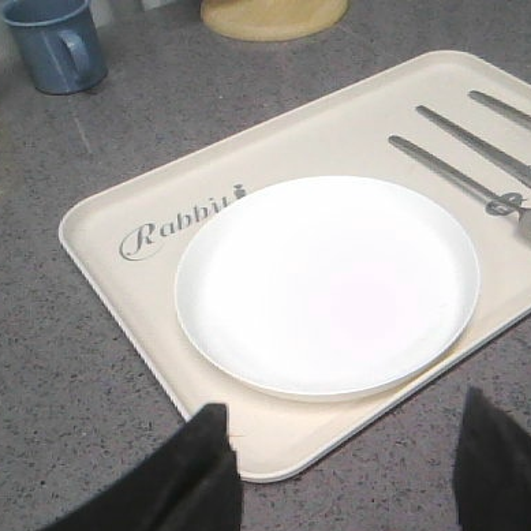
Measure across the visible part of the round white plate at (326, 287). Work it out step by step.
Real span ≈ 17.9 cm
Edge pixels: (176, 288), (478, 288)
Apparent span = 478 − 176 = 302 px
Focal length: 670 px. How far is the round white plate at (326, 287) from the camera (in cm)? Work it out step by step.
Depth = focal length × real span / apparent span = 670 × 17.9 / 302 = 39.7 cm
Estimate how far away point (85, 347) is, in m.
0.396
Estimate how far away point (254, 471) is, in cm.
33.4
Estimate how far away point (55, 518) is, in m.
0.326
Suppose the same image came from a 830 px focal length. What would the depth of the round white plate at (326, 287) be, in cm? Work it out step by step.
Depth = focal length × real span / apparent span = 830 × 17.9 / 302 = 49.2 cm
